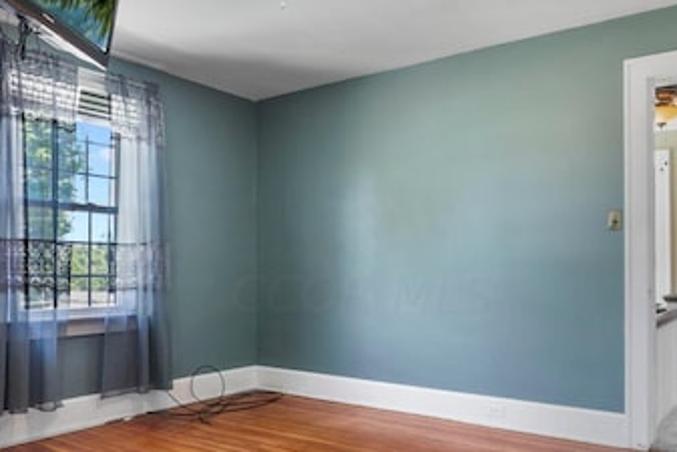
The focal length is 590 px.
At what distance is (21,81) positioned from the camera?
352 cm

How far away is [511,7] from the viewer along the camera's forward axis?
3.44 metres

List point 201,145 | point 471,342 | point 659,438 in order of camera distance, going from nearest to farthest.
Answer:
point 659,438
point 471,342
point 201,145

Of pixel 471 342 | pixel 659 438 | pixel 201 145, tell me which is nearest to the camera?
pixel 659 438

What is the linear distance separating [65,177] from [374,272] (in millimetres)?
2190

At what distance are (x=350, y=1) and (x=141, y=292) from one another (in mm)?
2322

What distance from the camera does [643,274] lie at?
3292 millimetres

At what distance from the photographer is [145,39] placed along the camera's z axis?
3.97m

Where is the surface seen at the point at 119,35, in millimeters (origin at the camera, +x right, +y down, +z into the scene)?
(-1361, -1167, 3906)

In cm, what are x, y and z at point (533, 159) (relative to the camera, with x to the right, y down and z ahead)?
(125, -41, 377)

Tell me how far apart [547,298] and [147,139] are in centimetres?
289

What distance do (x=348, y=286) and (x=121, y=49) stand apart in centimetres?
229

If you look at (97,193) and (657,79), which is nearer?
(657,79)

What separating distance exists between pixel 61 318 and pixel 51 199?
0.73 metres

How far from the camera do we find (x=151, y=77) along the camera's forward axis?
4.42 metres

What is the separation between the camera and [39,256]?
3.54 metres

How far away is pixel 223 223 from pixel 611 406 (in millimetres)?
3181

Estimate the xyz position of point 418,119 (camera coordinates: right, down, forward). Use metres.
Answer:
(0.59, -0.74, 4.33)

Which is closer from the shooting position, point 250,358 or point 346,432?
point 346,432

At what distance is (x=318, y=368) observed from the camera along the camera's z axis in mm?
4708

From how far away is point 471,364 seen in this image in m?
3.91

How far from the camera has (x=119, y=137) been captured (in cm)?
410

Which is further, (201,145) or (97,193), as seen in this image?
(201,145)
